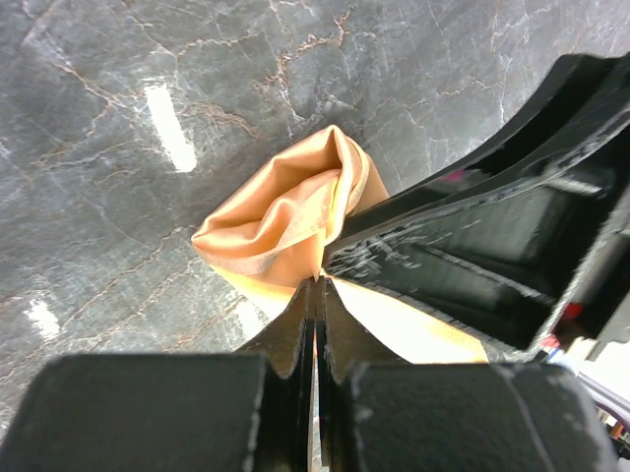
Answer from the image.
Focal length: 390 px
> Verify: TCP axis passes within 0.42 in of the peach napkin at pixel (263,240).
No.
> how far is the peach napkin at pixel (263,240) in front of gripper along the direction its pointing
0.5 in.
